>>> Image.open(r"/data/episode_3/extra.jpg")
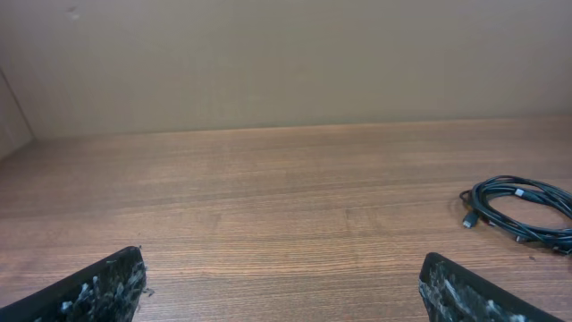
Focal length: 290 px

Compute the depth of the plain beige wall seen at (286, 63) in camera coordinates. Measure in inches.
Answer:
~22.6 inches
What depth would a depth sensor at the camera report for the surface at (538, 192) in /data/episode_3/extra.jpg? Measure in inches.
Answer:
~14.9 inches
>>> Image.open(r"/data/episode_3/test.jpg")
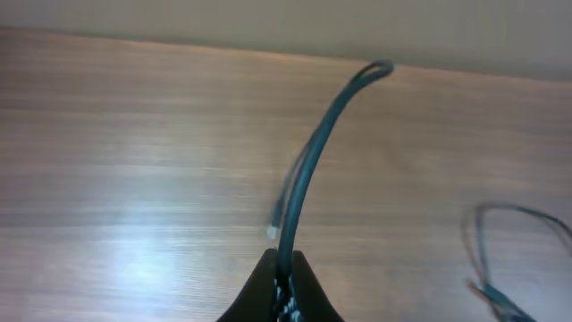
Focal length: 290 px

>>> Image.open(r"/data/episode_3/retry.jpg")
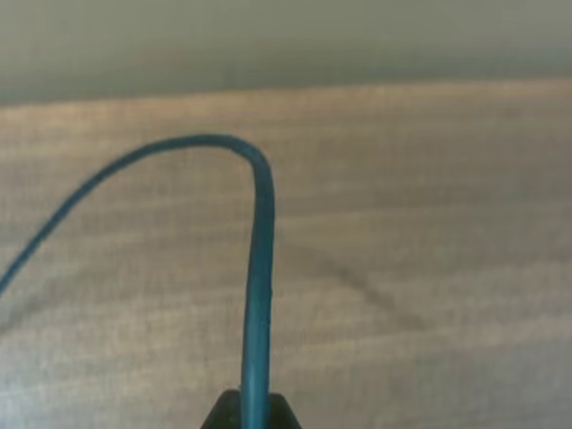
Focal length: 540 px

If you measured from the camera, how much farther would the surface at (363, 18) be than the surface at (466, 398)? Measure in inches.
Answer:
~3.6 inches
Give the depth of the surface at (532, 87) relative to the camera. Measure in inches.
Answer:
~14.4 inches
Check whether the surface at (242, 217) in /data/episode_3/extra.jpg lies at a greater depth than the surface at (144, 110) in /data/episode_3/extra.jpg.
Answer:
no
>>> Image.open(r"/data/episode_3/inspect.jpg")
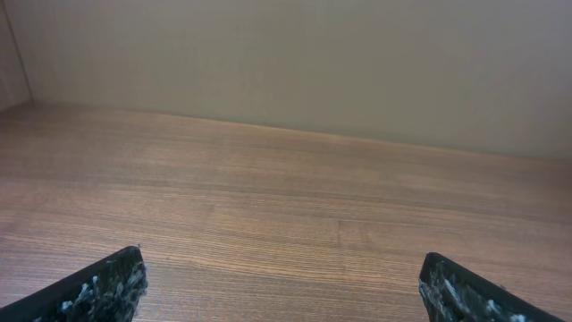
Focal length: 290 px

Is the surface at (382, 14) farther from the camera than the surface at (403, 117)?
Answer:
no
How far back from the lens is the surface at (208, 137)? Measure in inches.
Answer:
~21.5 inches
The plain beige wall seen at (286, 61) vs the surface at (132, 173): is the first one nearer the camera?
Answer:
no
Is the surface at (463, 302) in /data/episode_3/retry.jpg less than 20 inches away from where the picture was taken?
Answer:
yes
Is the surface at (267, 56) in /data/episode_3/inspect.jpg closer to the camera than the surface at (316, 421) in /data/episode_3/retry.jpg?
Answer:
no
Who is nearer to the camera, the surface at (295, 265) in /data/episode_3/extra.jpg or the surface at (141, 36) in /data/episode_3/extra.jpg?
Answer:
the surface at (295, 265) in /data/episode_3/extra.jpg
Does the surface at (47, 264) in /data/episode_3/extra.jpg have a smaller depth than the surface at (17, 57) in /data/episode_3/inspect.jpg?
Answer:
yes
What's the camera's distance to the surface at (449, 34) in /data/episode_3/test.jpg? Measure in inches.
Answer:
~15.2 inches
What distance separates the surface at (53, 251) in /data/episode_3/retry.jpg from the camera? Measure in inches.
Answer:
~10.2 inches
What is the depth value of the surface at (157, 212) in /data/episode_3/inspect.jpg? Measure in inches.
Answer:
~14.1 inches
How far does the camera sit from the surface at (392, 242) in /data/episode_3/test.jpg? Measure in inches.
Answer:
~12.8 inches
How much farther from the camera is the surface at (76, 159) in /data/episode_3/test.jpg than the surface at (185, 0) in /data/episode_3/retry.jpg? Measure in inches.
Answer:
2.0 inches
